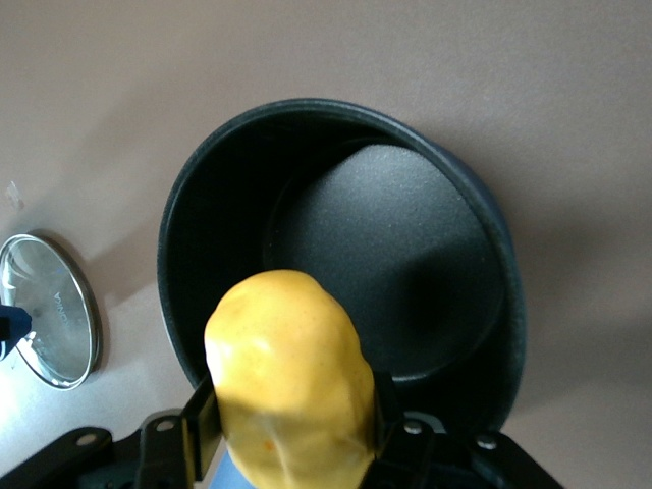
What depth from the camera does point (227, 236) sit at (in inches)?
9.20

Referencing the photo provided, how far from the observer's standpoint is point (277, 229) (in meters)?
0.264

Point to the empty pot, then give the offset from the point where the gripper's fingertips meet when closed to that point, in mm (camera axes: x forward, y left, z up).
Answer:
(387, 265), offset (72, -46, 48)

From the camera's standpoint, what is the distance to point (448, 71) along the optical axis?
206 millimetres

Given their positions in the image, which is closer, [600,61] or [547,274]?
[600,61]

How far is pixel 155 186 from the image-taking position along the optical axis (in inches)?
12.84

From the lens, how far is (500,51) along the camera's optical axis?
7.63 inches

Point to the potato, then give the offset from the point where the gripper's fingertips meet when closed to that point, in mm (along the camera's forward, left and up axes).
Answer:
(291, 376), offset (-38, 1, 18)

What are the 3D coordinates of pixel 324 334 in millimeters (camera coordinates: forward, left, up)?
(131, 1, -29)

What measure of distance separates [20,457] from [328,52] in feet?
2.233

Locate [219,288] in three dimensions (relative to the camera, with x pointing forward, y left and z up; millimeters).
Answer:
(234, 65, -25)

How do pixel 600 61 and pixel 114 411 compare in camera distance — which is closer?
pixel 600 61

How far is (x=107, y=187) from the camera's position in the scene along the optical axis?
356mm

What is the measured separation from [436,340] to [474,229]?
6.9cm

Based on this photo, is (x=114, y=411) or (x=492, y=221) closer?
(x=492, y=221)

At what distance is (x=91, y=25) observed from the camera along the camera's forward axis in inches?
12.91

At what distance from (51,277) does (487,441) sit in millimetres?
463

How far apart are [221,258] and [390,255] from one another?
0.100 m

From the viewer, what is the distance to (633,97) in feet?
0.568
